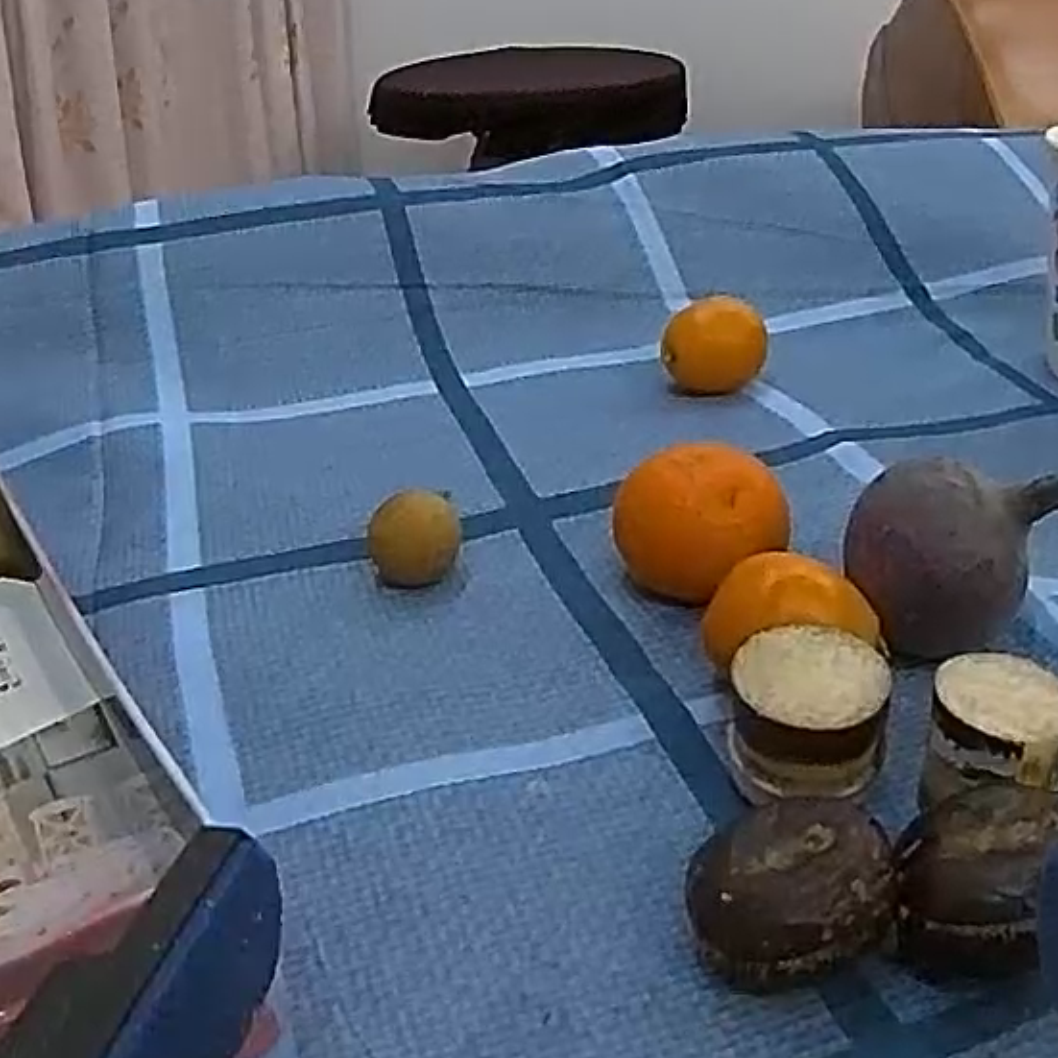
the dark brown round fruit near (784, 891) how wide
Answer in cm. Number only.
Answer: 4
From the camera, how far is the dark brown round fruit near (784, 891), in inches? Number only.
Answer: 8
